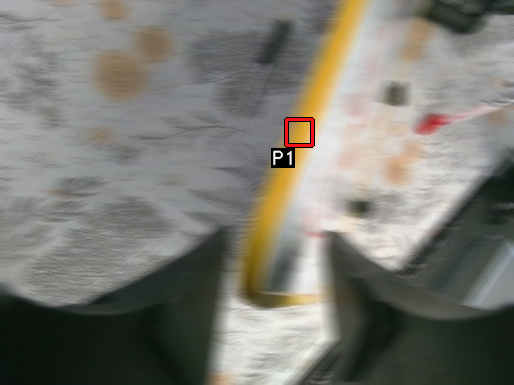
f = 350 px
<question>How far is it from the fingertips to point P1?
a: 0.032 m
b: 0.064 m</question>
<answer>b</answer>
